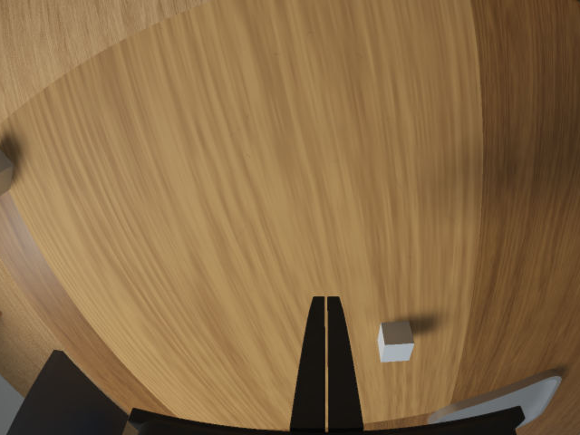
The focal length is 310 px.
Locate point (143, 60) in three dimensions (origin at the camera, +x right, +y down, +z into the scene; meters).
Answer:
(-0.082, -0.085, 0.145)

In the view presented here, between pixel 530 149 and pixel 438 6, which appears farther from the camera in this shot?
pixel 530 149

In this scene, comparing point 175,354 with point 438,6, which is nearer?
point 438,6

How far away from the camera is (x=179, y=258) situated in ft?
0.68

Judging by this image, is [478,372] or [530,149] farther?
[478,372]

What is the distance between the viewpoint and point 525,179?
0.15 m

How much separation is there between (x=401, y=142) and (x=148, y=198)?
155mm

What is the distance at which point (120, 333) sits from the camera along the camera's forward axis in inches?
10.53

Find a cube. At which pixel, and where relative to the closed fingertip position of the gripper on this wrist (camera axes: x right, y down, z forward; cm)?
(395,342), offset (5.9, 5.3, 6.9)

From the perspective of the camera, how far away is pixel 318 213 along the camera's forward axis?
181 mm

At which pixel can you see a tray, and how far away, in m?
(526, 399), 0.289 m

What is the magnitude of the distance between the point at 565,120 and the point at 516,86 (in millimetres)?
46

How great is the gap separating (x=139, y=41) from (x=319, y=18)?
97 millimetres

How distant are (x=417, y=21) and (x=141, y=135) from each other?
0.16m

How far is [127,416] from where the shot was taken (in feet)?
6.37

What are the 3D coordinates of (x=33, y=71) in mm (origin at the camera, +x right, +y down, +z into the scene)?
(-894, -490, 744)

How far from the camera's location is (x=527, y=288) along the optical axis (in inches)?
7.74

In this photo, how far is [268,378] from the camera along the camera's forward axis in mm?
273

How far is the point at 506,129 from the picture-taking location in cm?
14.2
